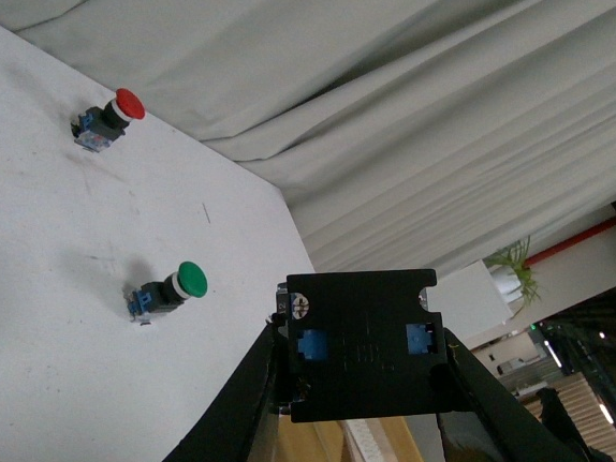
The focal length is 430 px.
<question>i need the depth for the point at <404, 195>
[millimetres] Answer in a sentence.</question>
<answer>The depth of the point at <404, 195> is 1128 mm.</answer>
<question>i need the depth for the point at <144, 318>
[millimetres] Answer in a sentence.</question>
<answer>The depth of the point at <144, 318> is 416 mm.</answer>
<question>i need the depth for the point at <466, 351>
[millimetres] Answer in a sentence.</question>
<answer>The depth of the point at <466, 351> is 87 mm.</answer>
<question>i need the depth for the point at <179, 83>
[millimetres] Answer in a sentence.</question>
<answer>The depth of the point at <179, 83> is 603 mm.</answer>
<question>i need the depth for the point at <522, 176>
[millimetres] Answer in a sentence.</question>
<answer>The depth of the point at <522, 176> is 1360 mm.</answer>
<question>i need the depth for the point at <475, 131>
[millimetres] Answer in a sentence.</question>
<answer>The depth of the point at <475, 131> is 949 mm.</answer>
